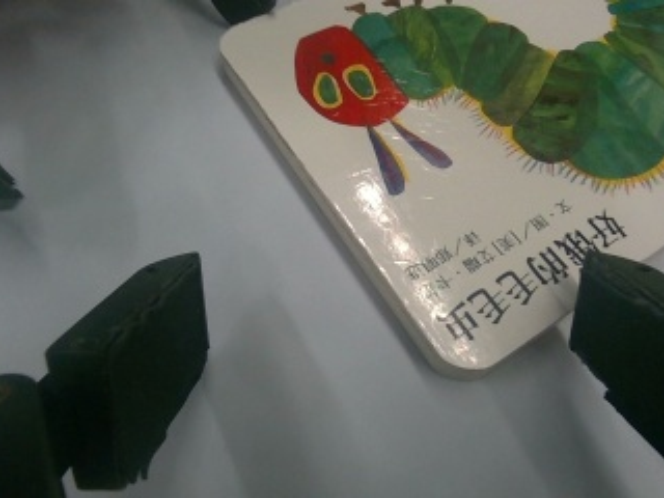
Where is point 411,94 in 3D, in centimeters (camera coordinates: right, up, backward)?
(2.1, 4.0, -11.6)

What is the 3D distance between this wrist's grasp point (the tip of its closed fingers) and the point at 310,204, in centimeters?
2.9

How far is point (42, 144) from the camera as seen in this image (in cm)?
13.6

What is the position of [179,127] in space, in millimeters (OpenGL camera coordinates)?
(-46, 37, -137)

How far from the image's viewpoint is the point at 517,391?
9.8 cm

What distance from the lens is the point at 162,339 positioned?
0.07 metres

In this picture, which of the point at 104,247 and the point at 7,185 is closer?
the point at 7,185

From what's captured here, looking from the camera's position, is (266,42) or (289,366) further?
(266,42)

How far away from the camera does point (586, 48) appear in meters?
0.13

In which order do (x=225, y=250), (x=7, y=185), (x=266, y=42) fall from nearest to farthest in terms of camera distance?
1. (x=7, y=185)
2. (x=225, y=250)
3. (x=266, y=42)

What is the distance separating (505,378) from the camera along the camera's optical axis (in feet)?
0.33

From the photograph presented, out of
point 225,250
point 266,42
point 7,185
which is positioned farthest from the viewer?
point 266,42

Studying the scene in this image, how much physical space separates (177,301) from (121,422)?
2.1 cm

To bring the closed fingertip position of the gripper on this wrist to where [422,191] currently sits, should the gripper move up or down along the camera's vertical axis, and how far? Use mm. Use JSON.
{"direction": "up", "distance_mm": 19}

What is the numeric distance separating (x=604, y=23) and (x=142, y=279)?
0.15m

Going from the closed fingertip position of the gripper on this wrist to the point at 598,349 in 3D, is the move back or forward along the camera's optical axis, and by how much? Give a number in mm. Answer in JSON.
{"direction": "back", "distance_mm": 34}

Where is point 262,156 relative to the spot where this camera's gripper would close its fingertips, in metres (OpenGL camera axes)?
(-0.033, 0.033, -0.019)

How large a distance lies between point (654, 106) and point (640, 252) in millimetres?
53

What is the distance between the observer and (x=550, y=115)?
4.44 inches

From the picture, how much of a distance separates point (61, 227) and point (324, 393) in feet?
0.27

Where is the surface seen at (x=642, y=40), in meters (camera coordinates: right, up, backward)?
(0.097, 0.065, -0.136)

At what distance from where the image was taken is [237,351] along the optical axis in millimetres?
104

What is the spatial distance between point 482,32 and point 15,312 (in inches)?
5.71

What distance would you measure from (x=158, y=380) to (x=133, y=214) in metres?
0.07

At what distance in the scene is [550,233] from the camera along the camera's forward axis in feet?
0.32

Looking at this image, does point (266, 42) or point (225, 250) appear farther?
point (266, 42)

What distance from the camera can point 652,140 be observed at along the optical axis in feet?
0.38
